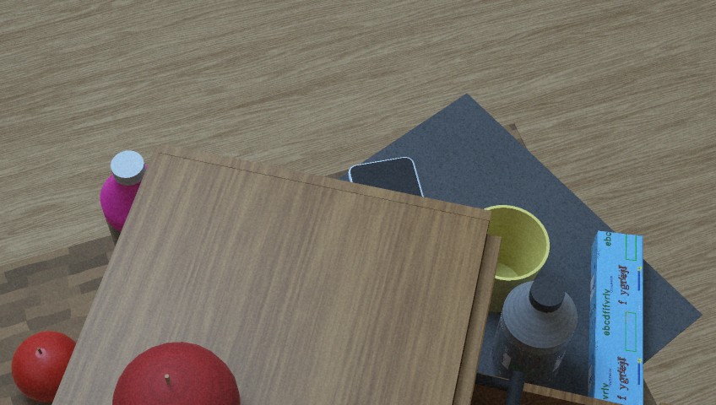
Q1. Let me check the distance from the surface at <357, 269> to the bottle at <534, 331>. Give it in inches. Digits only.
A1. 10.9

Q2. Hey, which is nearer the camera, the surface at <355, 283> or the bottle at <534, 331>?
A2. surface at <355, 283>

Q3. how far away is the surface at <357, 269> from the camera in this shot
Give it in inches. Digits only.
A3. 30.8

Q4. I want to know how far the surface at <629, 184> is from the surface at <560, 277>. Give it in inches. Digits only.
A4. 40.6

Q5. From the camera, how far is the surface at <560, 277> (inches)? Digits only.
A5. 45.7

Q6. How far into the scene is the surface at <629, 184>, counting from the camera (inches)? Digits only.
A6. 84.3

